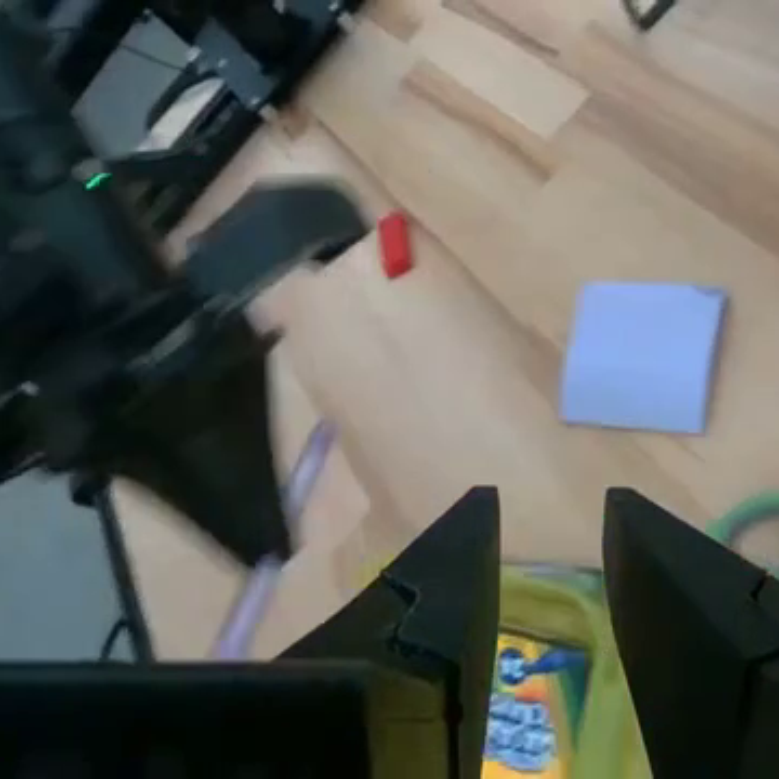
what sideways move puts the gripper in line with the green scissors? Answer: right: 10.9 cm
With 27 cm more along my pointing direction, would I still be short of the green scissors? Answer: nope
